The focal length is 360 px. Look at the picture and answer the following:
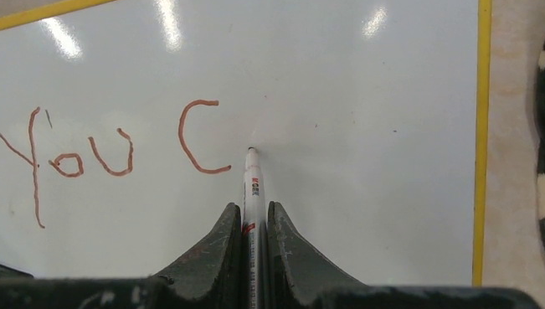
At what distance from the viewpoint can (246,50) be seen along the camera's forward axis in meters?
0.192

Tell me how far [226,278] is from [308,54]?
142mm

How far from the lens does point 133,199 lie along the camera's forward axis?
22.9 centimetres

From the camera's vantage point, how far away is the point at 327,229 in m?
0.243

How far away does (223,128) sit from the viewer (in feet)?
0.689

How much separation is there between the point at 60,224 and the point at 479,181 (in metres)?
0.273

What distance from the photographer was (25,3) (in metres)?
0.639

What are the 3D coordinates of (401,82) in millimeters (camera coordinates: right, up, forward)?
(71, 40, 201)

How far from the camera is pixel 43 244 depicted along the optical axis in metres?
0.248

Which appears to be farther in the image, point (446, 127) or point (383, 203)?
point (383, 203)

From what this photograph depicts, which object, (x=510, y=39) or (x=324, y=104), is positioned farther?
(x=510, y=39)

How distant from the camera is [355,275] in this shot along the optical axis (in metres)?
0.262

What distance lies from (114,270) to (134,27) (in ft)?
0.555

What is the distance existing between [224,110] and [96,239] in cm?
12.9

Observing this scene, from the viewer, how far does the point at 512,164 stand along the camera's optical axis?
1.159 feet

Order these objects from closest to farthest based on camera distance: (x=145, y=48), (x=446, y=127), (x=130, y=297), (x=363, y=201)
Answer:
(x=130, y=297)
(x=145, y=48)
(x=446, y=127)
(x=363, y=201)

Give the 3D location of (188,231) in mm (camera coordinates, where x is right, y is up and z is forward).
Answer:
(-56, -51, 238)

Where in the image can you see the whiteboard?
(347, 109)

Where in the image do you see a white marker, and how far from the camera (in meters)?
(251, 182), 0.165 meters
